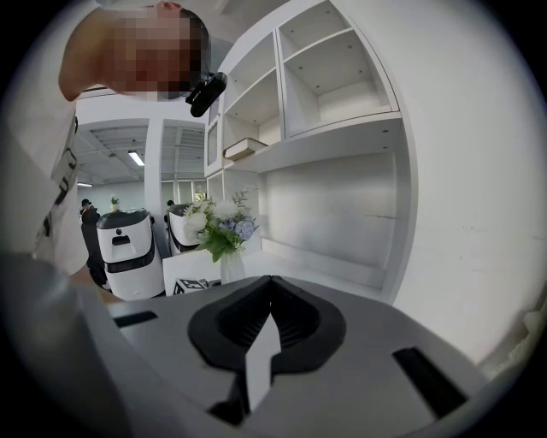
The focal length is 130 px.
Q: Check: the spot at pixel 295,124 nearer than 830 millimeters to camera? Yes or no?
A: Yes.
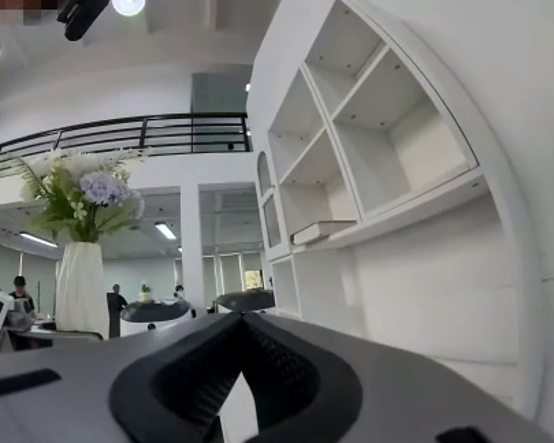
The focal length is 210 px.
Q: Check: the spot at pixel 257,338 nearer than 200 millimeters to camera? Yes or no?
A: Yes.
